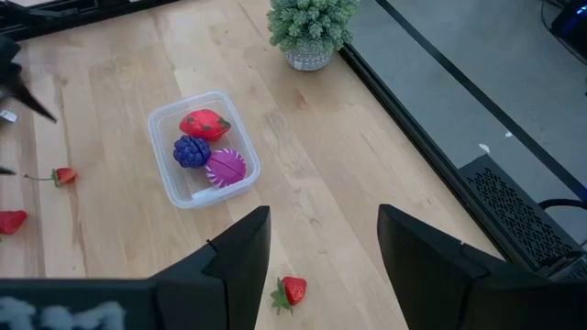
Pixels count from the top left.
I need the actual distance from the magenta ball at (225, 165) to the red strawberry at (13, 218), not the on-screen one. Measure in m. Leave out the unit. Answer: 0.286
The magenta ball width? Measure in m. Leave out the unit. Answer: 0.051
